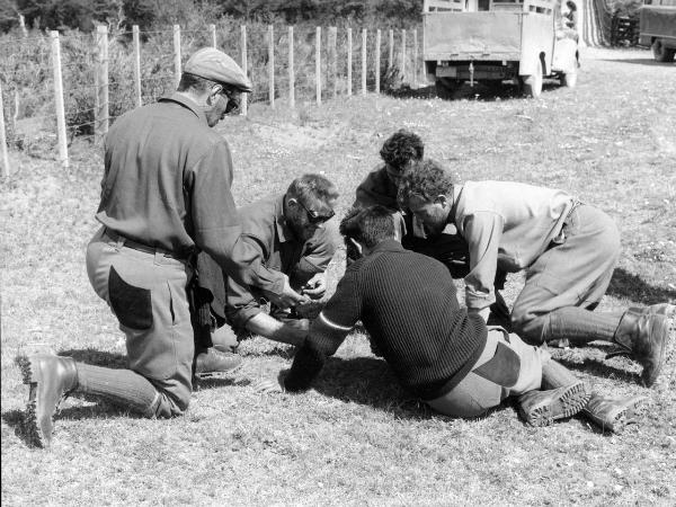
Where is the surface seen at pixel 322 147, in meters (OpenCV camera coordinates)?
(-0.22, -1.54, 13.14)

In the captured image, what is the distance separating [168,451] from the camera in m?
4.27

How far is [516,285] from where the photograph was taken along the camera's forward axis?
23.6ft

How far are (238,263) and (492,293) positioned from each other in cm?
142

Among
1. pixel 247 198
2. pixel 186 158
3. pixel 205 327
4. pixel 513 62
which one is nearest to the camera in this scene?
pixel 186 158

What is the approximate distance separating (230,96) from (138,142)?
551mm

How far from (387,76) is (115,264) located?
16.6 meters

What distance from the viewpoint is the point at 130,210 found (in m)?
4.27

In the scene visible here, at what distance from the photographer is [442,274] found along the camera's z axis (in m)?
4.49

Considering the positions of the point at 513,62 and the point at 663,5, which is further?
the point at 663,5

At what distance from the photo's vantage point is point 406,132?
5.76 m

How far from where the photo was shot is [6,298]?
668 centimetres

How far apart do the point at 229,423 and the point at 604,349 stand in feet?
8.24

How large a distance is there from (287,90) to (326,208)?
1186 cm

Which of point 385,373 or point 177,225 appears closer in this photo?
point 177,225

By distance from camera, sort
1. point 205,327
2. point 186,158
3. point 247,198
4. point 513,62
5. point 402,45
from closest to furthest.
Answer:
1. point 186,158
2. point 205,327
3. point 247,198
4. point 513,62
5. point 402,45

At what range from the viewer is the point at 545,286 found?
532 cm

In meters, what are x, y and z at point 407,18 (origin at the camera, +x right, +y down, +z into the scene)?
(2.08, -7.05, 27.27)

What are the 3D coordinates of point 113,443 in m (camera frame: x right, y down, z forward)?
(-1.06, 0.90, 4.30)

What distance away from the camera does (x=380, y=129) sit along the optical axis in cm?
1412

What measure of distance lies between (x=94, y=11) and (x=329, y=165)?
15533 mm

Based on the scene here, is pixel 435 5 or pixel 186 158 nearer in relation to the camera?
pixel 186 158

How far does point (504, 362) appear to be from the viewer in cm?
456
